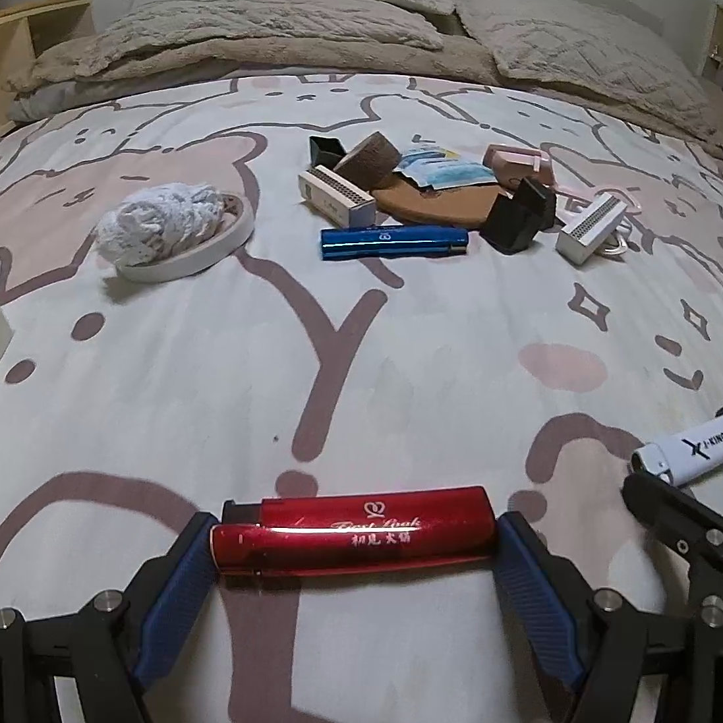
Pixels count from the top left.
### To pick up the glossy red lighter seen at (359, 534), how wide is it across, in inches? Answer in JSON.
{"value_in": 0.9}

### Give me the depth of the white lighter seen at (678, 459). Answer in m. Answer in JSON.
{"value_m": 0.123}

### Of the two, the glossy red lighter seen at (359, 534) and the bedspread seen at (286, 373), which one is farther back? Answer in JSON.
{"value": "bedspread"}

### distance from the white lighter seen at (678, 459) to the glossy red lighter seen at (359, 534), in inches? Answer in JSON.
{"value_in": 5.2}

